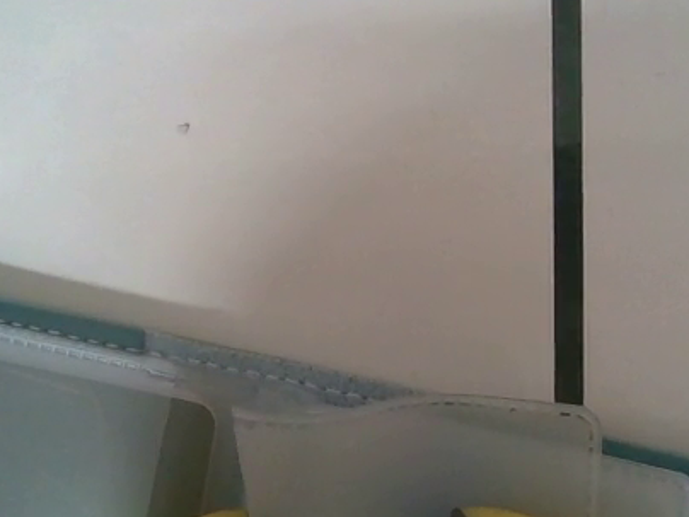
Q: How far off is the point at (50, 267) from the point at (556, 500)? Measure in metres. Just the number.
A: 0.081
Q: How far does the point at (273, 364) lie from the point of view of this shot? Measure in metres. Just the number.
A: 0.096
Q: From where this photo was taken, how far away is the point at (50, 267)? Measure in metres. Just the number.
A: 0.104
Q: Camera-to-point at (198, 26) range? Measure in metres. Just the number.
A: 0.101
Q: please estimate depth for the point at (556, 500)
Measure in metres. Just the number.
A: 0.085
Q: what is distance of the point at (167, 476) to the camera
Measure in metres. Just the number.
A: 0.092
Q: distance the point at (642, 198) and the point at (34, 77)
Measure in metres. Just the number.
A: 0.091
Q: What's the as-the-crow-flies distance from the point at (167, 476) to the point at (198, 26)? Measure in metres. Just the number.
A: 0.065
